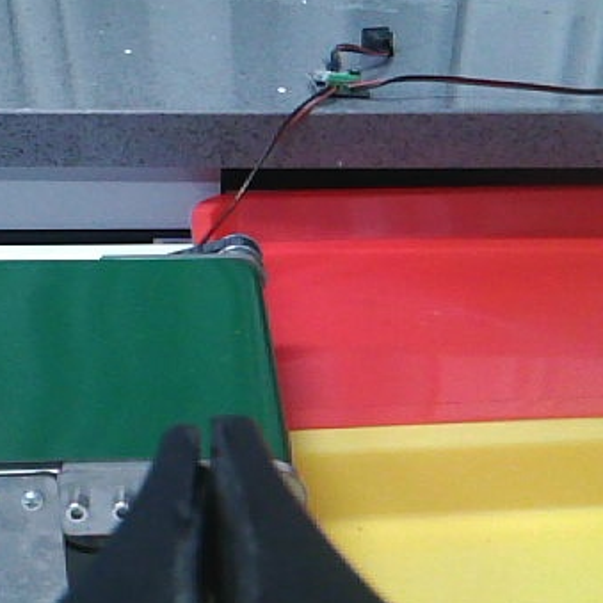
[request] Which direction, right or left, would a camera pan that heads toward the red tray at [429, 306]?
A: right B: left
[reply] A
[request] Which side of the image centre is crowded by the yellow tray at [584, 557], right or left?
A: left B: right
[reply] B
